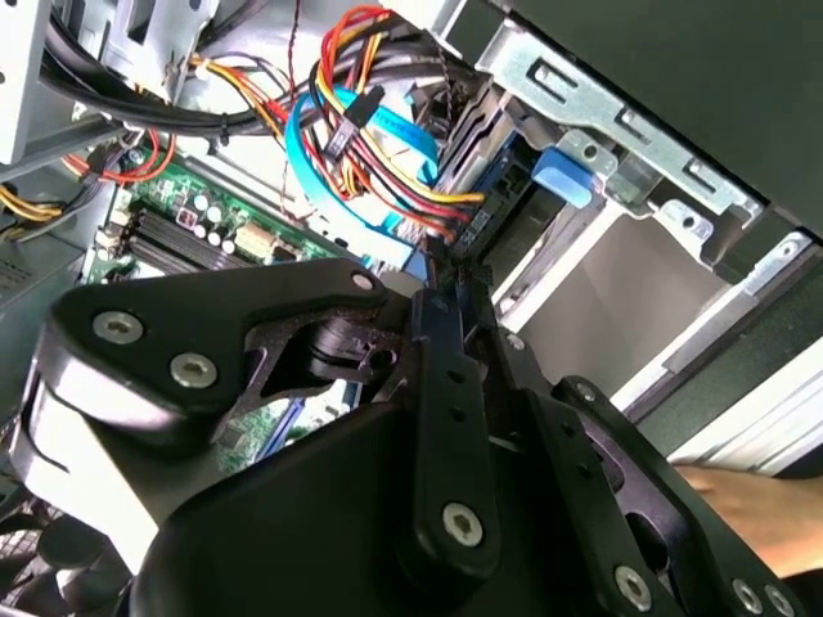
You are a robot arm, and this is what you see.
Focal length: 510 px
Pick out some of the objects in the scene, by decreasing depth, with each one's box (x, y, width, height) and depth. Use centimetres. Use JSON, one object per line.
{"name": "black cable bundle", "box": [41, 15, 435, 124], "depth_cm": 18.1}
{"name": "blue plastic latch", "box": [532, 147, 63, 61], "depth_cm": 13.7}

